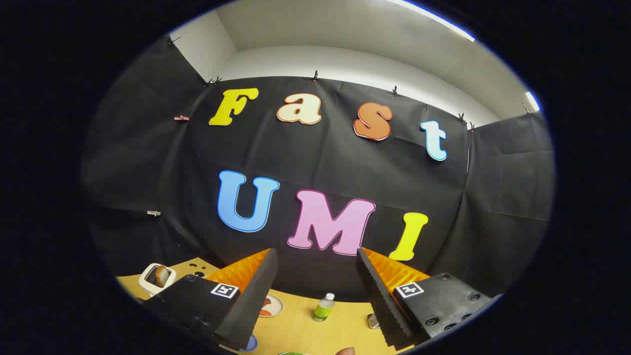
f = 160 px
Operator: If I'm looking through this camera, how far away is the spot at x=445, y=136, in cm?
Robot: Depth: 76.4 centimetres.
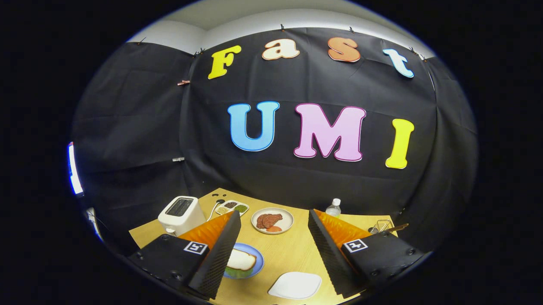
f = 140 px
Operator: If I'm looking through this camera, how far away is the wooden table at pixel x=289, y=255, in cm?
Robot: Depth: 38.8 centimetres.
